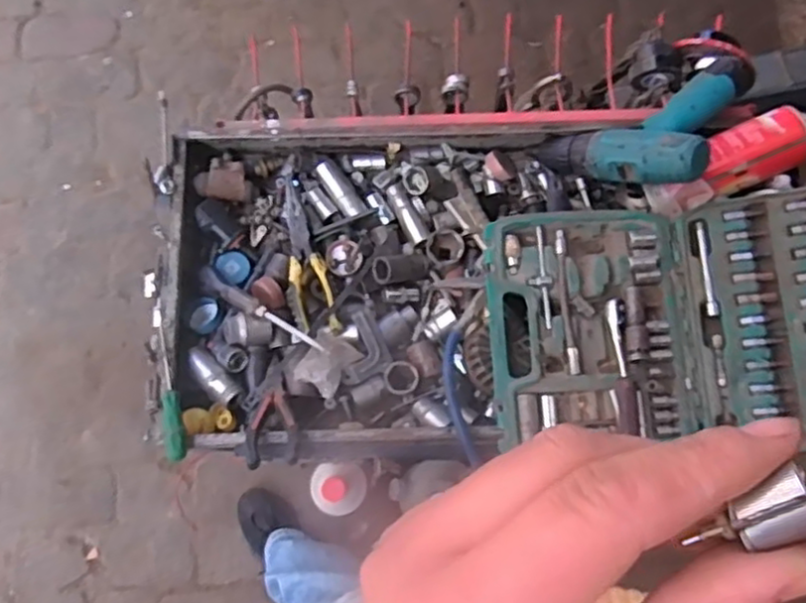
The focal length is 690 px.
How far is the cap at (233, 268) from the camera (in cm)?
77.7
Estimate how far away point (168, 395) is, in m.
0.693
